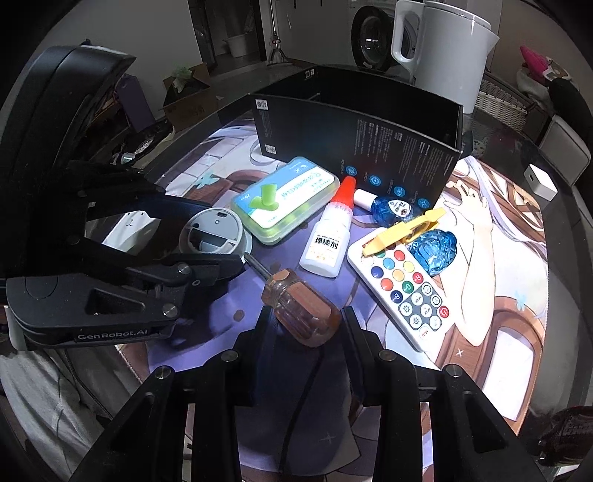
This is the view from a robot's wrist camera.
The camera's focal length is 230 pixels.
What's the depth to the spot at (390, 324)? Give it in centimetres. That's 13.5cm.
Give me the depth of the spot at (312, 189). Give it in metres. The spot at (312, 189) sits about 0.169m away.
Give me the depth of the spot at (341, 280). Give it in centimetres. It's about 15.2cm away.
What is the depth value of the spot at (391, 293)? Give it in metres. That's 0.133m.
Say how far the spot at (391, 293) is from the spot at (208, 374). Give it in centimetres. They're about 11.1cm apart.
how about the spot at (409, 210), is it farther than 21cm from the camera no
